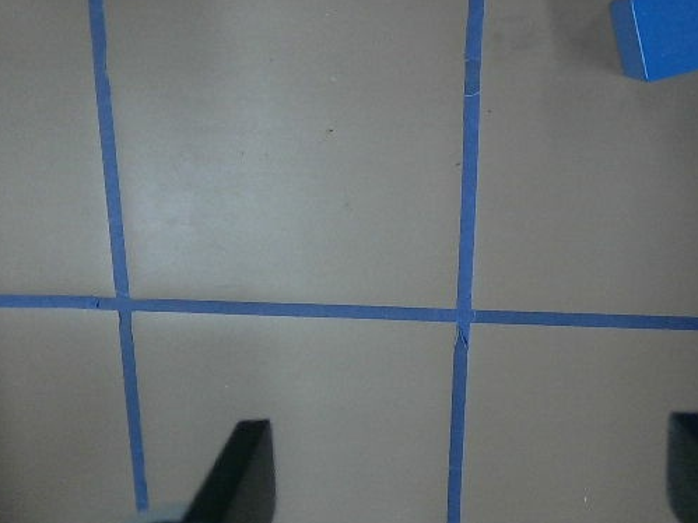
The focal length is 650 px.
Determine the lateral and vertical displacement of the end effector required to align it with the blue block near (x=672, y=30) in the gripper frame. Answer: The gripper should go 0.128 metres right and 0.127 metres up.
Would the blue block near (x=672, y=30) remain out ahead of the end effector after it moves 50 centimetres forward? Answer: No
